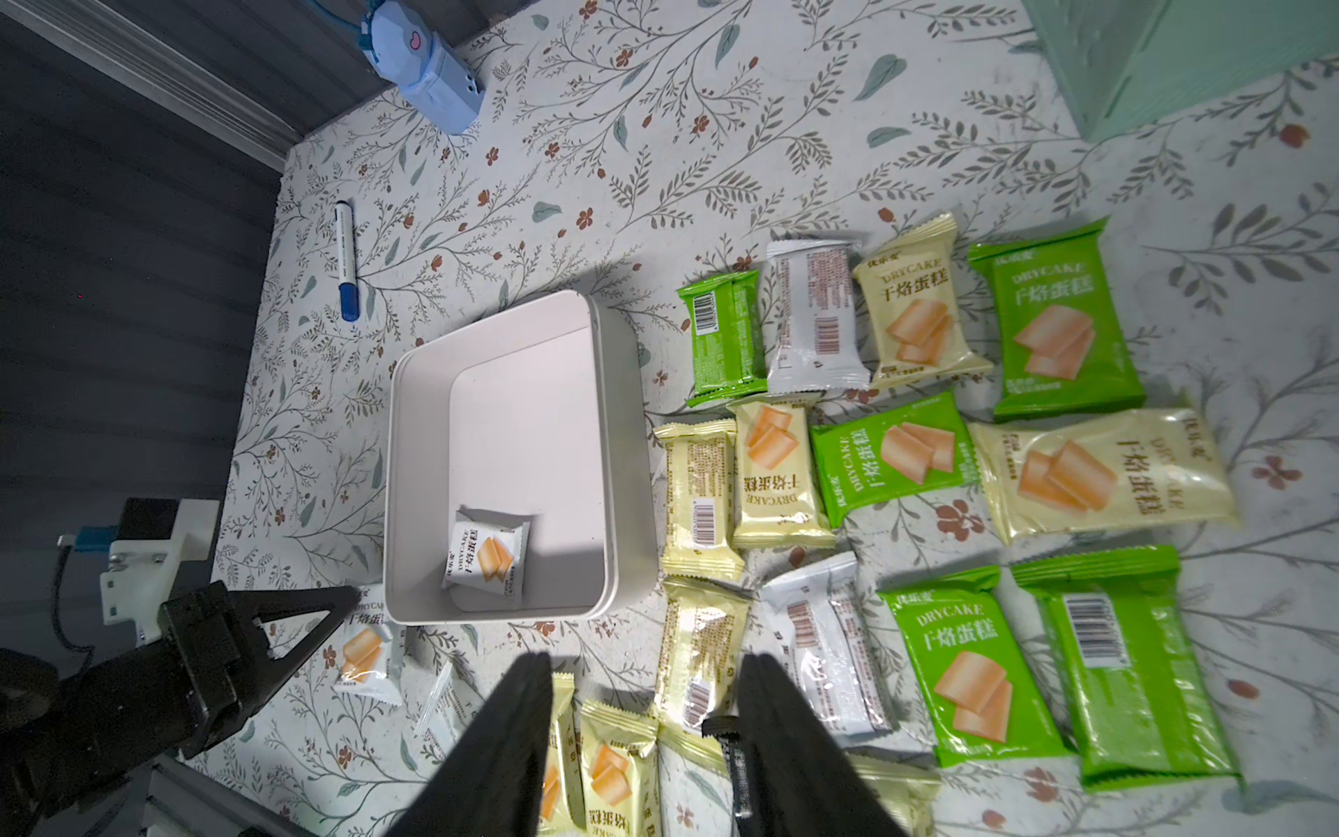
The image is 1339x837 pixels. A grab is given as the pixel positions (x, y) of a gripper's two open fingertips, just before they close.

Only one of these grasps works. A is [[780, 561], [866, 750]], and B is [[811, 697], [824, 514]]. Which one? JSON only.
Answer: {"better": "A", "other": "slips"}

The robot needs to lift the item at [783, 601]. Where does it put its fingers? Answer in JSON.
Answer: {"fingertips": [[796, 555], [877, 748]]}

